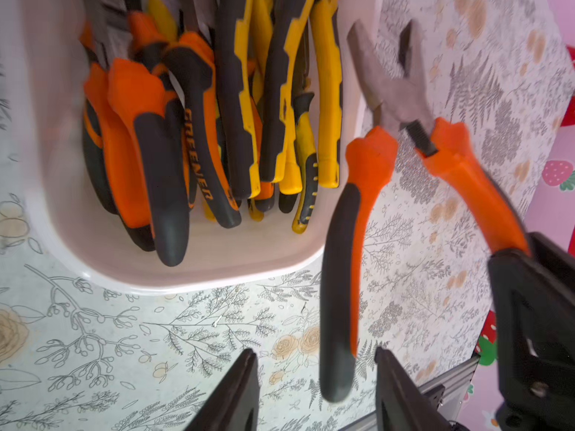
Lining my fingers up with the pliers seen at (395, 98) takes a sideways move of 3.4 centimetres to the right.
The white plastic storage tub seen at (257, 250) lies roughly 10.2 centimetres from the fingertips.
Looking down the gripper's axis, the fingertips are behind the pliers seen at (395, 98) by 6.7 centimetres.
